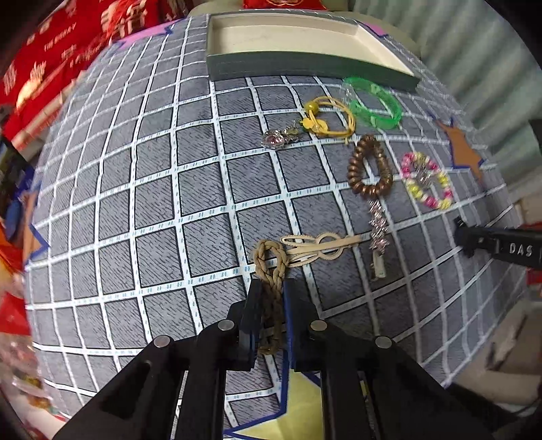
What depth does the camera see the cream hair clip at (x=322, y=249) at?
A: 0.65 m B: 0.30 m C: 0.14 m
C: 0.14 m
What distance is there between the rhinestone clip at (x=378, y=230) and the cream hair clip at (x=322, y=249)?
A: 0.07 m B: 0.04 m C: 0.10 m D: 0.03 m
B: 0.04 m
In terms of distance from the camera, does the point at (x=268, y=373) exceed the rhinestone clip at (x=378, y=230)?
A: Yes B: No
B: No
